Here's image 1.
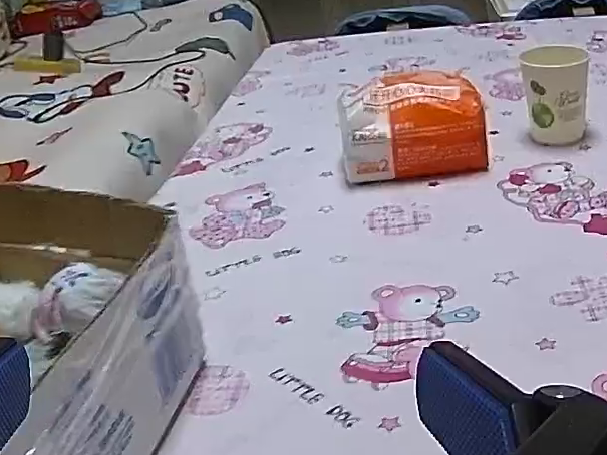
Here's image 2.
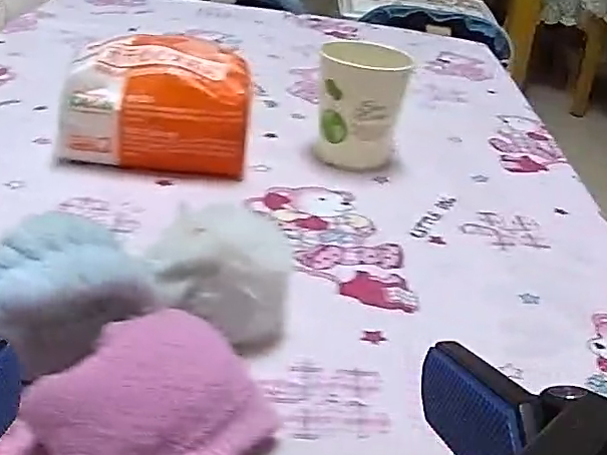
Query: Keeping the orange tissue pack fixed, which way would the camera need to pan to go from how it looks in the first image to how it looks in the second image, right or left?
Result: right
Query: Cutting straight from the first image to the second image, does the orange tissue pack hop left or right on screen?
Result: left
